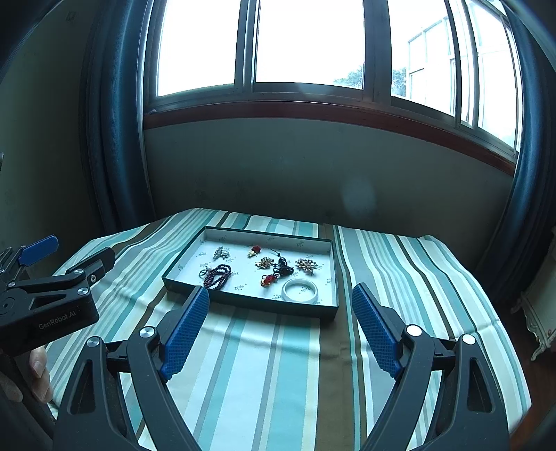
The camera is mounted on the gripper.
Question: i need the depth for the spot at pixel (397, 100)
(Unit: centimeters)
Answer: 72.2cm

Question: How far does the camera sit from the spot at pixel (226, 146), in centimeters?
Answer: 81.8cm

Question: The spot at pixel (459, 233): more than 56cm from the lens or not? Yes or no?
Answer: yes

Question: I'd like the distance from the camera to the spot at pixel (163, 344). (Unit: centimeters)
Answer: 6.8cm

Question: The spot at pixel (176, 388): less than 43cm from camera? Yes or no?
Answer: yes

